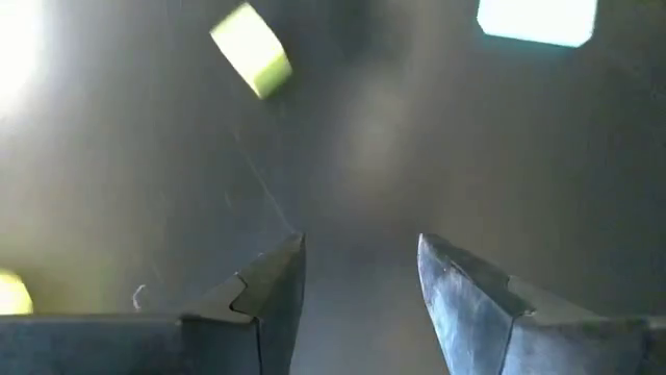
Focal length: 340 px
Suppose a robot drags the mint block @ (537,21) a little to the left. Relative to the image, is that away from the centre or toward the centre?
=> toward the centre
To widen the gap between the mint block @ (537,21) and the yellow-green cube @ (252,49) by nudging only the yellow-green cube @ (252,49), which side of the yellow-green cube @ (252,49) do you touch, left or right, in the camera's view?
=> right
